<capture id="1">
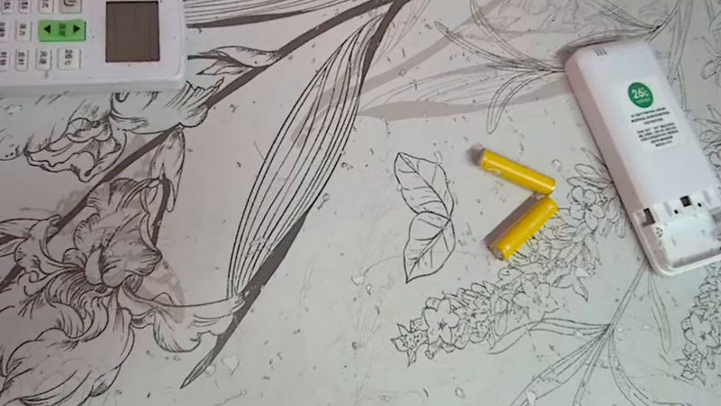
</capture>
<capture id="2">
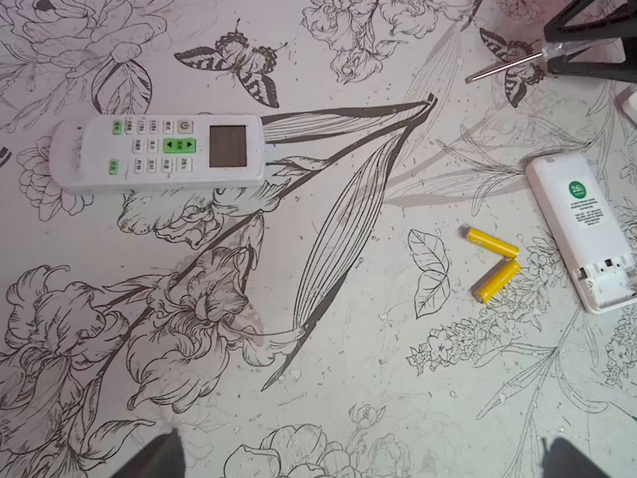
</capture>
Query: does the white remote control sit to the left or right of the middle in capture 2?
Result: right
